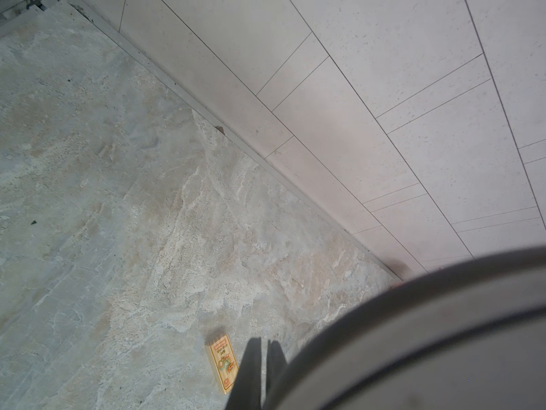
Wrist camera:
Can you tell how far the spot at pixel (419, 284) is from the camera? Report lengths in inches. ~1.9in.
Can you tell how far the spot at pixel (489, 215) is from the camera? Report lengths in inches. ~19.8in.
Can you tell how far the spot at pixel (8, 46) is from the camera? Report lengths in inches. ~9.6in.
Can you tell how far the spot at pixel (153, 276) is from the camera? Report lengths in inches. ~10.7in.
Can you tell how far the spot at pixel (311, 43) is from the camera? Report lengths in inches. ~12.9in.
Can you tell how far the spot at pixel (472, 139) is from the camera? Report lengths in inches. ~15.2in.
